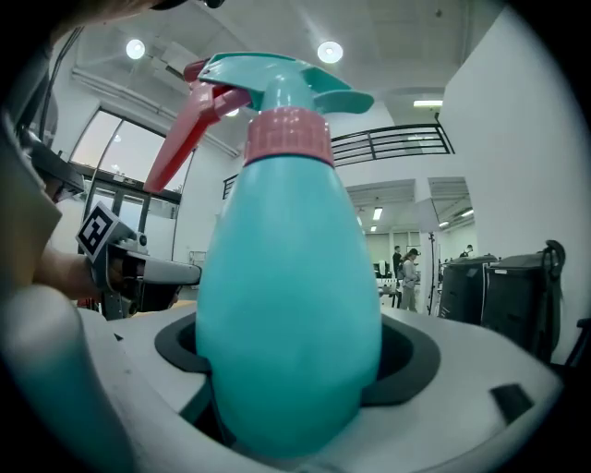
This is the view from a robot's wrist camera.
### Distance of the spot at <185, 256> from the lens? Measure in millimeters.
Close to 3321 mm.

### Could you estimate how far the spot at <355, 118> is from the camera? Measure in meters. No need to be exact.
Estimated at 2.45 m.

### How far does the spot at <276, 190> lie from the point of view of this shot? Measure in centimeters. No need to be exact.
It's roughly 13 cm from the lens.

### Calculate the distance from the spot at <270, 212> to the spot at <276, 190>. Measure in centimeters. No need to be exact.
Approximately 2 cm.

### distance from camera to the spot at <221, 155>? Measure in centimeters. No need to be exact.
The spot at <221, 155> sits about 419 cm away.

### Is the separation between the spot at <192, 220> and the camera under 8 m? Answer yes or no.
Yes.

